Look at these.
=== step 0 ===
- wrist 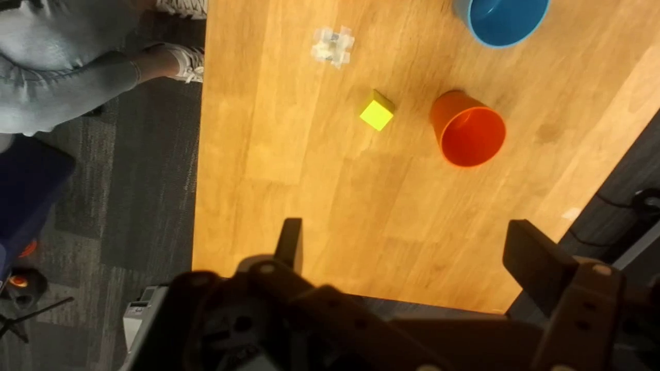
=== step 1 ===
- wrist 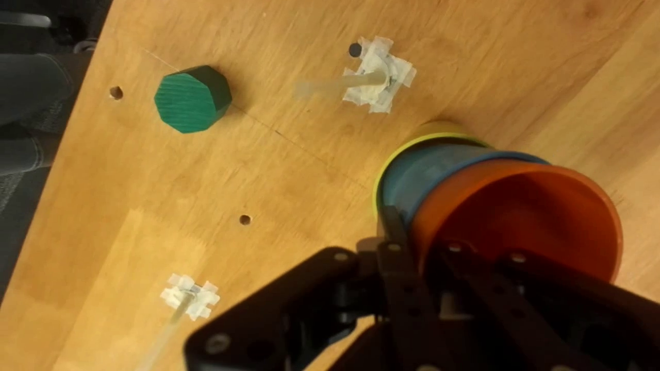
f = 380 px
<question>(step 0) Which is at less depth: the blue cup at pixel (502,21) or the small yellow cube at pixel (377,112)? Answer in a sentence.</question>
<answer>Of the blue cup at pixel (502,21) and the small yellow cube at pixel (377,112), the camera is closer to the blue cup.</answer>
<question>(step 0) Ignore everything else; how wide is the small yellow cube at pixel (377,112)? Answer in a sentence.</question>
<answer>From the image, the width of the small yellow cube at pixel (377,112) is estimated at 3.6 centimetres.</answer>
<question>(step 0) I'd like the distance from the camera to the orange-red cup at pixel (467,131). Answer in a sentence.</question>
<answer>Looking through the camera, the orange-red cup at pixel (467,131) is about 49.6 centimetres away.</answer>
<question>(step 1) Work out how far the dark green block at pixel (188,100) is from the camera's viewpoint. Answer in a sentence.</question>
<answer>The dark green block at pixel (188,100) is at a depth of 23.6 centimetres.</answer>
